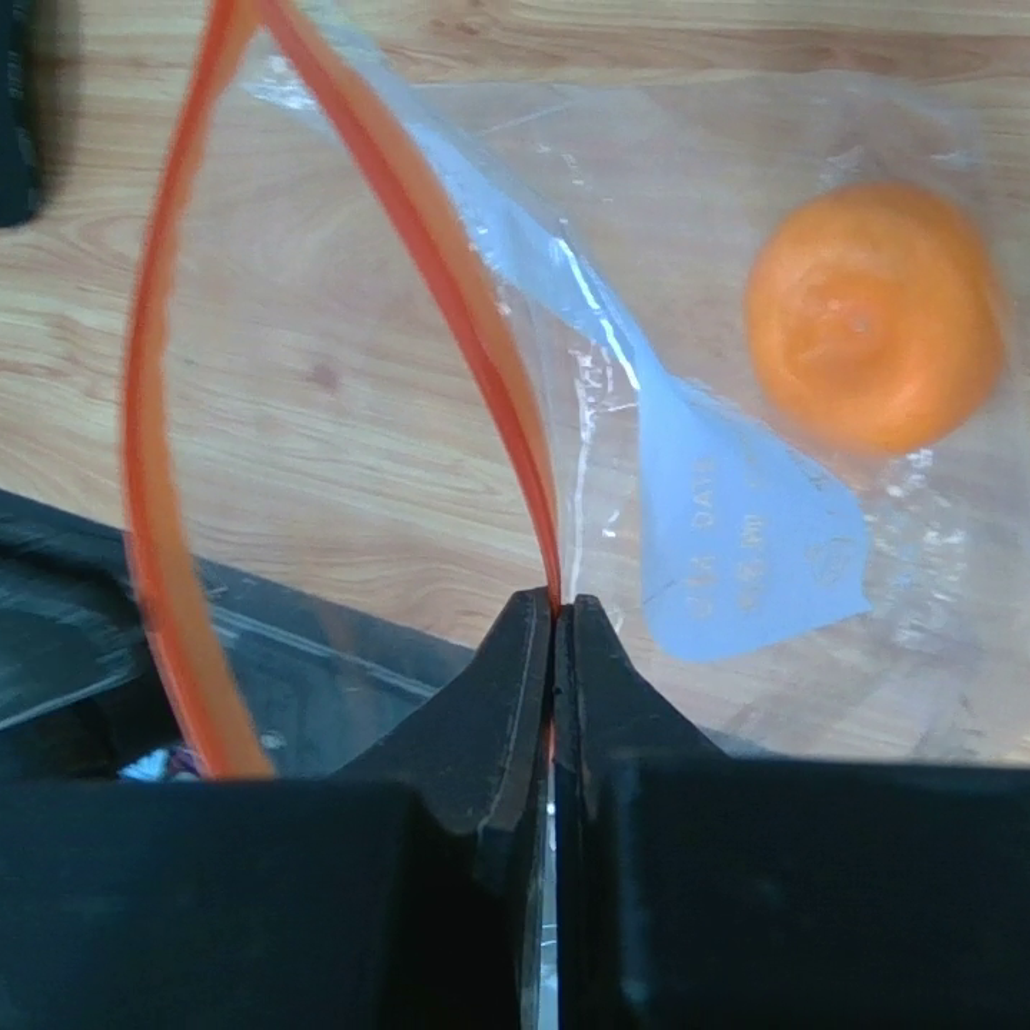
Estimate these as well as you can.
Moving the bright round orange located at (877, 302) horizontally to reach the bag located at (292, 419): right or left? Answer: Left
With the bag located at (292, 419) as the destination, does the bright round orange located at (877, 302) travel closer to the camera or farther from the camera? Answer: Farther
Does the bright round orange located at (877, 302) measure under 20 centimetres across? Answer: Yes
